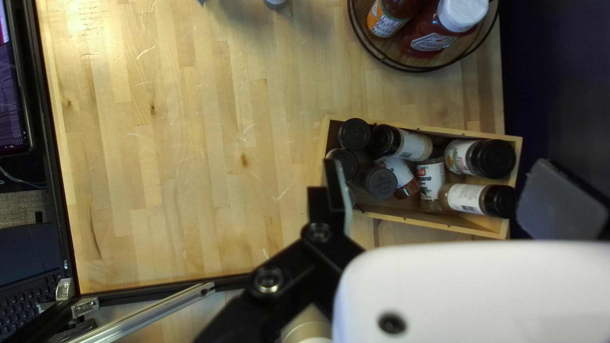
[INFO] more distant of point (472, 169) / point (316, 160): Point (316, 160).
[INFO] depth reading for point (609, 297): 0.070 m.
[INFO] distance from point (288, 205) to point (472, 169): 0.294 m.
[INFO] measured depth of point (554, 35): 0.657 m.
[INFO] depth reading for point (554, 58): 0.661 m.
